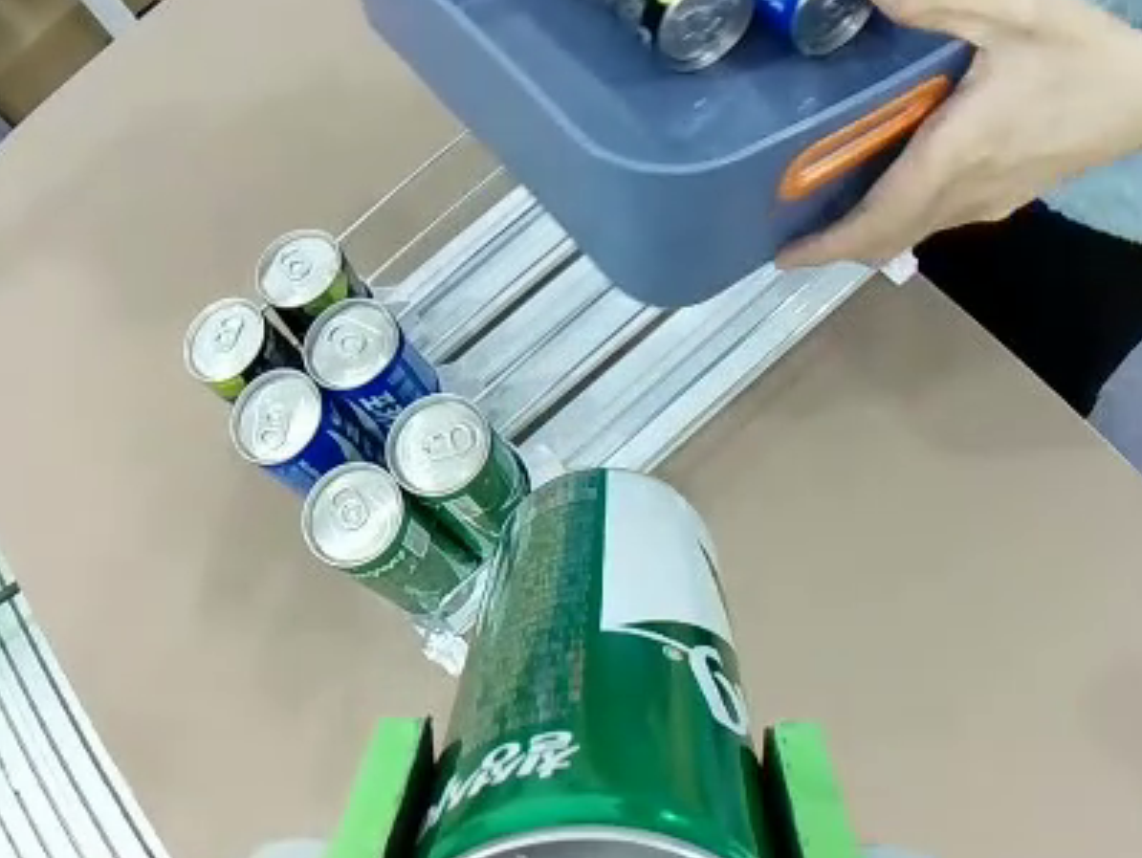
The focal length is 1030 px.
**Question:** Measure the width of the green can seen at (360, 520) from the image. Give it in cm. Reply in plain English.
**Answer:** The width across the green can seen at (360, 520) works out to 4.5 cm.

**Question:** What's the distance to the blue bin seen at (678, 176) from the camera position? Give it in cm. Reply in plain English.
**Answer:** The depth of the blue bin seen at (678, 176) is 32.8 cm.

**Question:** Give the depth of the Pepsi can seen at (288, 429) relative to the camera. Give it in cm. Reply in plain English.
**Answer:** From the viewpoint of this photo, the Pepsi can seen at (288, 429) is 50.2 cm away.

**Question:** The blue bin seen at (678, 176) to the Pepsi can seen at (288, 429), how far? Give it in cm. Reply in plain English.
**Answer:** A string stretched from the blue bin seen at (678, 176) to the Pepsi can seen at (288, 429) would measure 25.9 cm.

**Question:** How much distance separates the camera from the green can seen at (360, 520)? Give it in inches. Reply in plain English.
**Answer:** The green can seen at (360, 520) has a depth from the camera of 18.8 in.

